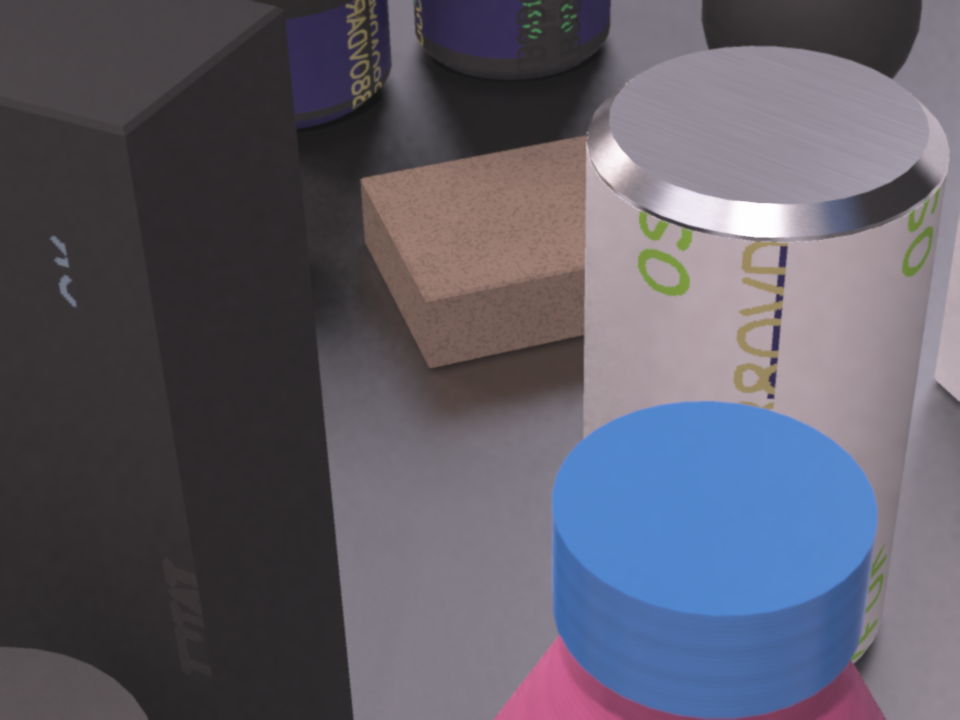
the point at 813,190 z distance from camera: 31.9cm
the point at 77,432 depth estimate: 27.4cm
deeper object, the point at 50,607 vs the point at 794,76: The point at 794,76
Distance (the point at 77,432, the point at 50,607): 4.4cm
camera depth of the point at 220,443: 27.7cm
